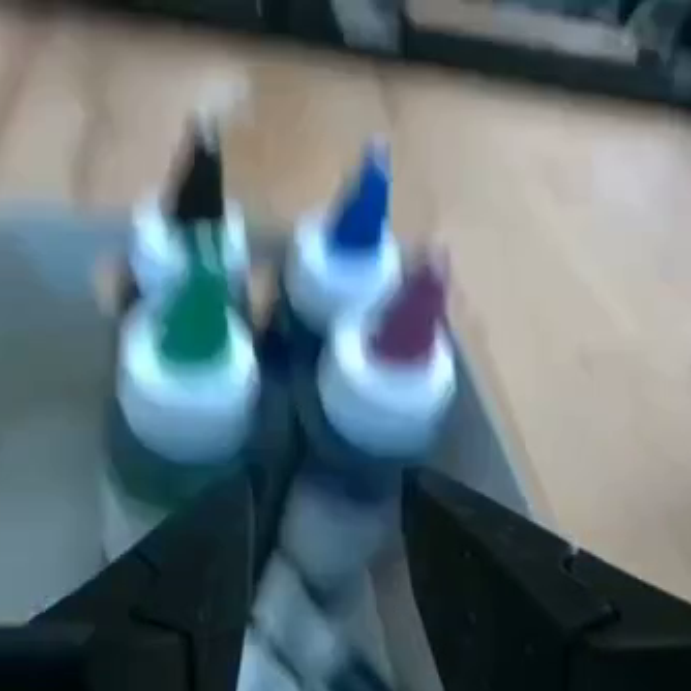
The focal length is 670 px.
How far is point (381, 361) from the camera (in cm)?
14.0
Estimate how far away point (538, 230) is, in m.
0.39
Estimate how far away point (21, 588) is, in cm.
19.5
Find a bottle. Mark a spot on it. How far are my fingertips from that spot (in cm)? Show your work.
Where the fingertips would meet: at (330, 489), depth ≈ 10.9 cm
Bottle: at (189, 375), depth ≈ 13.2 cm
Ahead = object depth − fingertip depth = 13.2 − 10.9 = 2.3 cm
Right of the fingertips ≈ -2.6 cm
Down from the fingertips ≈ -1.8 cm
Total distance = √(ahead² + right² + down²) = √(2.3² + (-2.6)² + (-1.8)²) = 3.9 cm
